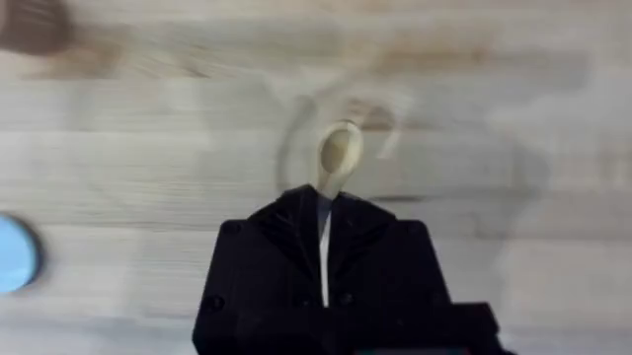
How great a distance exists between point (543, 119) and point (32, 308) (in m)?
0.508

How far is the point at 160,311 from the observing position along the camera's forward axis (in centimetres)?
35.0

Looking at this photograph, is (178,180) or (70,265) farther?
(70,265)

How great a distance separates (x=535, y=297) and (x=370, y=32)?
0.267 m

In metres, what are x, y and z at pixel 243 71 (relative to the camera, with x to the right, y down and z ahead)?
(-0.065, -0.085, 0.304)

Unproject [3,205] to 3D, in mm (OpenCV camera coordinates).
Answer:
(-305, 32, 348)

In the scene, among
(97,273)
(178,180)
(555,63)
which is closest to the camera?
(555,63)

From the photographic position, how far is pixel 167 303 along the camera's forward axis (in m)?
0.348

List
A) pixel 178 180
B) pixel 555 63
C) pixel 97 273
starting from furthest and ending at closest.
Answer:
pixel 97 273 → pixel 178 180 → pixel 555 63

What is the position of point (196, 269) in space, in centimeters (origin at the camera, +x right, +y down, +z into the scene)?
(-11.7, 9.2, 34.0)

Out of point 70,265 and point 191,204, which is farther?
point 70,265

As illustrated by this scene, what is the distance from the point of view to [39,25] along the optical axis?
0.286 meters

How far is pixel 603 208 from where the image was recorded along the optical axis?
0.297 metres

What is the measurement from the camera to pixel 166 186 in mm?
329

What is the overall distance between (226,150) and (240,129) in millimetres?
22

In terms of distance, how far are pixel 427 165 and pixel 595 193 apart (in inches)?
5.46

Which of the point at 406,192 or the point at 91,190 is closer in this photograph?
the point at 406,192

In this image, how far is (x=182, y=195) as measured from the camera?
1.079 ft

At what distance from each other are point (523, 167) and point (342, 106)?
158mm

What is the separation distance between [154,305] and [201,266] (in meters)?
0.065

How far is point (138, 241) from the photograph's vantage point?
341mm

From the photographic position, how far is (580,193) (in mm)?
297

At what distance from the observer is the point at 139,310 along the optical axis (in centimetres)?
35.2
